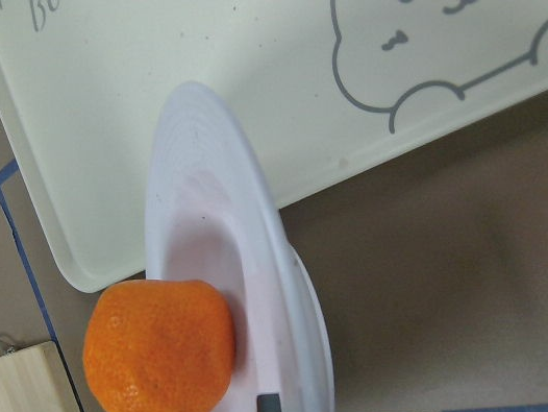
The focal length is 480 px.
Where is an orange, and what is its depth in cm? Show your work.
Position in the image: (158, 346)
Endpoints: (83, 353), (233, 353)
Size in pixels = 233 - 83 = 150 px
Physical size ≈ 6.0 cm
Depth = focal length * physical size / size in pixels = 480 * 6.0 / 150 = 19.2 cm
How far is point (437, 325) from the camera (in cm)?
21.5
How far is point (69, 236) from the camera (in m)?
0.363
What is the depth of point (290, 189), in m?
0.242
